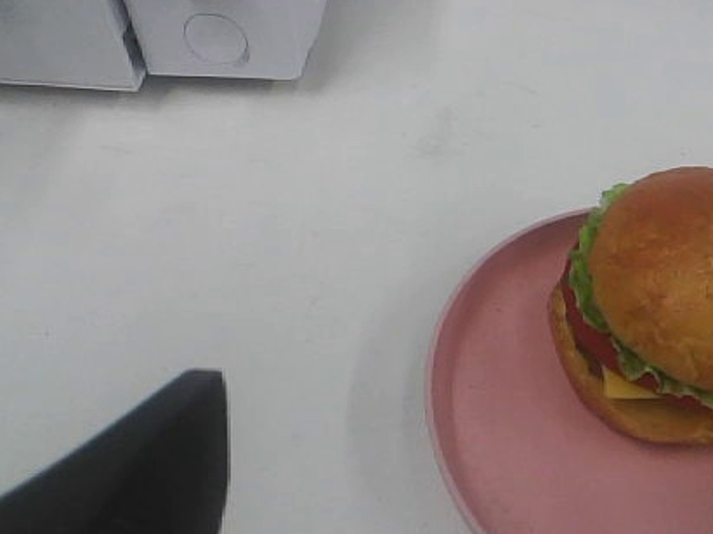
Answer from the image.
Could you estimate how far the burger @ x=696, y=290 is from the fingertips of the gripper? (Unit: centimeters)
Around 20.8cm, I'd say.
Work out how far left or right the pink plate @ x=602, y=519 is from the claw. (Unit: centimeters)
For the pink plate @ x=602, y=519: 4.9cm to the right.
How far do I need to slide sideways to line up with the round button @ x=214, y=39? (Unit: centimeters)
Should be 14.7cm to the left.
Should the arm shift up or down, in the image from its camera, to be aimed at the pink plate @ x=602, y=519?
Down, in the camera frame.
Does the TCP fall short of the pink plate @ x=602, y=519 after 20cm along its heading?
no
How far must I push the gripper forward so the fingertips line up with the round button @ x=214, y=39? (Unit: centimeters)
The round button @ x=214, y=39: 40.1cm.
